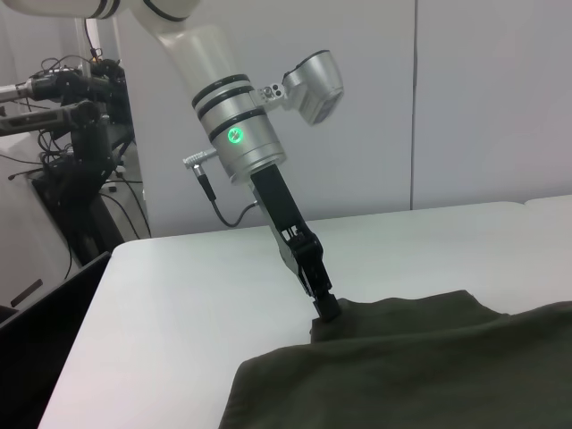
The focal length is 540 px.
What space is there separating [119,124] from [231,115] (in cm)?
140.7

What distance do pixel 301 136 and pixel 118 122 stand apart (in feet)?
3.718

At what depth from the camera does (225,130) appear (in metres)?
0.473

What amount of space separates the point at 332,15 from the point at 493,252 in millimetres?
369

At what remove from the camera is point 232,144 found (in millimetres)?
473

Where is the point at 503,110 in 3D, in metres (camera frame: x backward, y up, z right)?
(-0.796, 0.155, 0.310)

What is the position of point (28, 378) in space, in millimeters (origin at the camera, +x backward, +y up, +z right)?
(-599, -178, -288)

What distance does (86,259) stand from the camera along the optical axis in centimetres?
171.5

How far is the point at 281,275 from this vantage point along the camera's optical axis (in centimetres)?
62.5

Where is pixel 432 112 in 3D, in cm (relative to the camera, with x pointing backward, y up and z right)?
(-78.9, 15.2, 20.4)

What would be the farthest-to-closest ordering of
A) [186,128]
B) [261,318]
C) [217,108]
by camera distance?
[186,128] > [261,318] > [217,108]

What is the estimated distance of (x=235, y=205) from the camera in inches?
31.69

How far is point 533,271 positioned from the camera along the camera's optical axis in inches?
23.63

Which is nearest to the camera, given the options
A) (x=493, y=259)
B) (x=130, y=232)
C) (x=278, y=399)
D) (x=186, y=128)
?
(x=278, y=399)

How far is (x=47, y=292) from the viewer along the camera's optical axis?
625mm

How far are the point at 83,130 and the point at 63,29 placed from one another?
6.815 ft

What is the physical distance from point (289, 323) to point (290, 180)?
322 millimetres

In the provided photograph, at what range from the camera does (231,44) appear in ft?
2.371

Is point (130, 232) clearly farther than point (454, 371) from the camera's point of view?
Yes

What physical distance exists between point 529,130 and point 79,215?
4.319 ft

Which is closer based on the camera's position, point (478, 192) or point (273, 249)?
point (273, 249)

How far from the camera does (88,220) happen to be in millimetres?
1673

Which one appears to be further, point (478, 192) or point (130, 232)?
point (130, 232)
